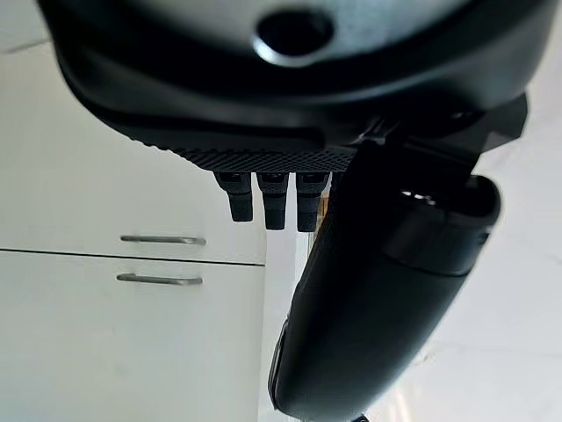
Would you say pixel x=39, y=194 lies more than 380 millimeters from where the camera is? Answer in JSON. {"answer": true}
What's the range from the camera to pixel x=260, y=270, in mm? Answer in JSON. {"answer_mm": 409}
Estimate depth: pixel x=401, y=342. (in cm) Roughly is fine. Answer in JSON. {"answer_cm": 7}
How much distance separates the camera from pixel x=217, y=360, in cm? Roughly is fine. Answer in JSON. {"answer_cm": 42}
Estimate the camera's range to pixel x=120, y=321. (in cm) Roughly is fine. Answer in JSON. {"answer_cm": 47}
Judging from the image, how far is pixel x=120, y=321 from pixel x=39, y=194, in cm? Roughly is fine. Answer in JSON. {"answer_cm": 31}
